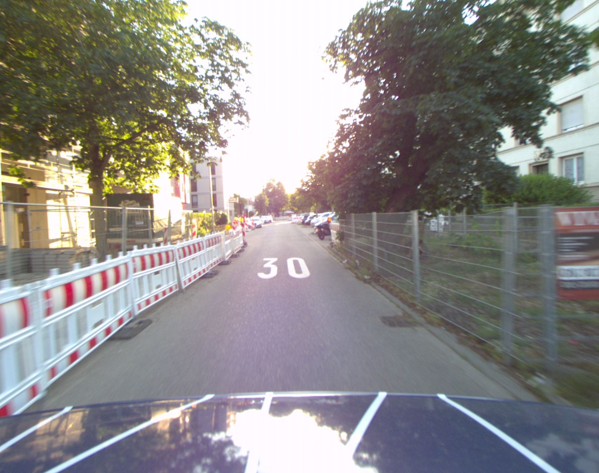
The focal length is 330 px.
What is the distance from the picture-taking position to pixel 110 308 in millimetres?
4327

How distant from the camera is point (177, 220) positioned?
12418 mm

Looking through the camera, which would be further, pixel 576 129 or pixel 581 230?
pixel 576 129

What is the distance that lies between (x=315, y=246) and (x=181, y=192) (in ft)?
86.6

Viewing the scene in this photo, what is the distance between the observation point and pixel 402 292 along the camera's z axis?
669 cm

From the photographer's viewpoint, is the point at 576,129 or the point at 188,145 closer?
the point at 188,145

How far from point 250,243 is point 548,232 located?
59.4 feet

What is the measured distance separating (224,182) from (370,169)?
53432 mm

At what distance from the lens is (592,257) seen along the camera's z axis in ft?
10.5

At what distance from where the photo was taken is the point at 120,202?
12543 millimetres

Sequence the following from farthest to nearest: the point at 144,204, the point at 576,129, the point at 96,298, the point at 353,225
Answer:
the point at 576,129 > the point at 144,204 > the point at 353,225 > the point at 96,298

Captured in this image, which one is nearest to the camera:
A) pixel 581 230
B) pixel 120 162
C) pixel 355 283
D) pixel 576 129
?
pixel 581 230

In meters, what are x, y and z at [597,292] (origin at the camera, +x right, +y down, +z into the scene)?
(2.57, 0.48, 3.20)

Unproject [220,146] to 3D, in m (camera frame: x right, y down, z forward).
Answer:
(-2.83, -3.16, 11.46)

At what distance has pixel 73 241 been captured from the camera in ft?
53.0

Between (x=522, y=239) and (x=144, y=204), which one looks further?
(x=144, y=204)

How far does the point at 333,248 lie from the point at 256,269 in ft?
17.0

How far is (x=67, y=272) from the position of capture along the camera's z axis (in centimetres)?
777

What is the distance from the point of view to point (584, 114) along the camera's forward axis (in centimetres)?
1893

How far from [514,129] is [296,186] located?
107 feet

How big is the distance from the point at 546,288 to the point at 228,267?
9.35m

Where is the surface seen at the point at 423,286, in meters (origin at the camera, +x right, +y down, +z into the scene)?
(2.43, 1.00, 7.03)

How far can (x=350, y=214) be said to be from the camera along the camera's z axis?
36.0 ft
